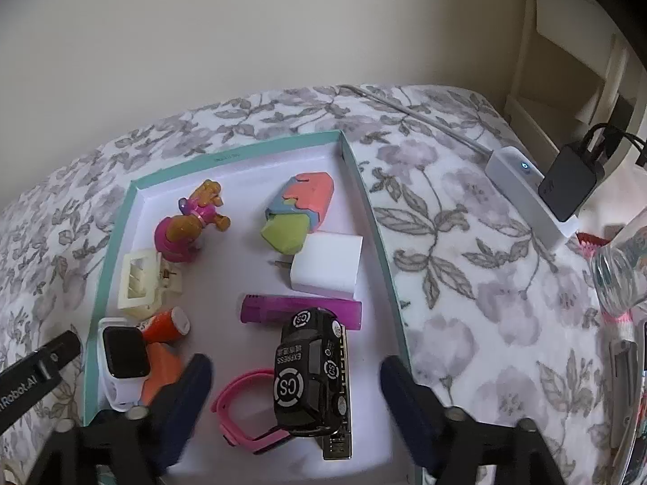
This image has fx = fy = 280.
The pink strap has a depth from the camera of 169 millimeters.
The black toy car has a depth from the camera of 123 millimeters.
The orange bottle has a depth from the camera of 173 millimeters.
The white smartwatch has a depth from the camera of 147 millimeters.
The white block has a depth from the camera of 171 millimeters.
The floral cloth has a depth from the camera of 176 millimeters.
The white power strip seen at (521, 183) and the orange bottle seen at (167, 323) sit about 324 millimeters from each other.
